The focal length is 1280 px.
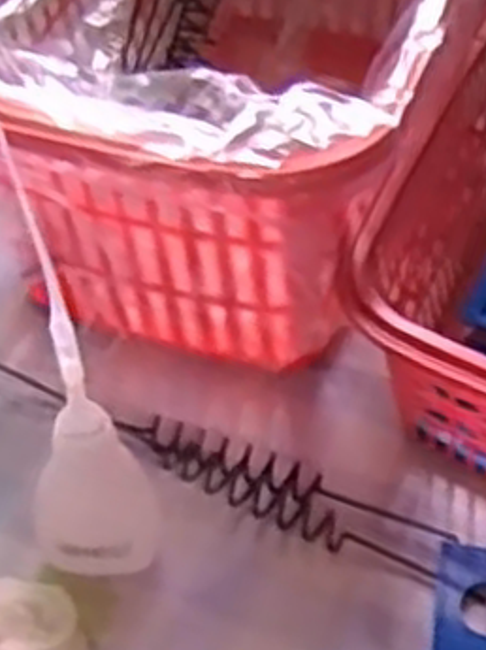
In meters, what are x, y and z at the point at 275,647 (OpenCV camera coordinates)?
(0.010, 0.092, 0.370)

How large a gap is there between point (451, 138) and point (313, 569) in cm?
14.9

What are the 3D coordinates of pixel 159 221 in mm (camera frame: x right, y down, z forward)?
(-24, -31, 378)

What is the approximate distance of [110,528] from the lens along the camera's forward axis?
371mm

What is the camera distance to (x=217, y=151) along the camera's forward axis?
1.101 ft

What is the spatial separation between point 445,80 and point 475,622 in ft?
0.54

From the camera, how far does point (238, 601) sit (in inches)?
15.00

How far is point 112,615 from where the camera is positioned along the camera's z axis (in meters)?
0.38

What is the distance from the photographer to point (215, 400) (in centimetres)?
43.2

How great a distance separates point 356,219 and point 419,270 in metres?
0.05

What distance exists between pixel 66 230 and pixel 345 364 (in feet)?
0.35

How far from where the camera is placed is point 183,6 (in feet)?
1.59

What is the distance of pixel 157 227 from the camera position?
0.38 metres

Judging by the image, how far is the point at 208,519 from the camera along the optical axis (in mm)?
395

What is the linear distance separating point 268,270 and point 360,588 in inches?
3.88

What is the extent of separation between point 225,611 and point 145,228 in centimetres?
11.5

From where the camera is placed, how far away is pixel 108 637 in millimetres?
374

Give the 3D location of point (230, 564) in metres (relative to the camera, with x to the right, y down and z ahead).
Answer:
(-0.003, 0.071, 0.388)
